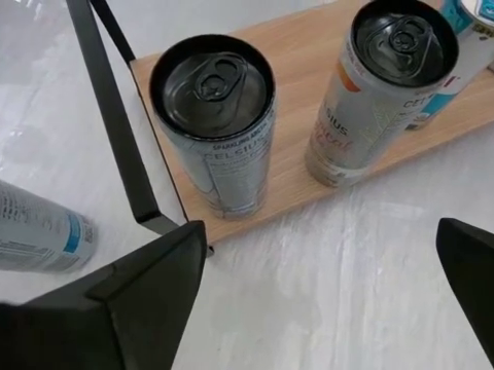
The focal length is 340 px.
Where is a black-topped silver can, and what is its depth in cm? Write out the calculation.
Position in the image: (212, 83)
Endpoints: (163, 128), (273, 125)
Size in the image = √((273 − 163)² + (128 − 125)²) = 110 px
Real size ≈ 4.7 cm
Depth = focal length × real size / size in the image = 340 × 4.7 / 110 = 14.5 cm
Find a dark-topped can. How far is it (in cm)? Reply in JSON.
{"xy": [399, 52], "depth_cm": 16.1}
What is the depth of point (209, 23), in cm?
39.8
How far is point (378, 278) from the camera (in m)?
0.320
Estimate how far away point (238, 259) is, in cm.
31.4
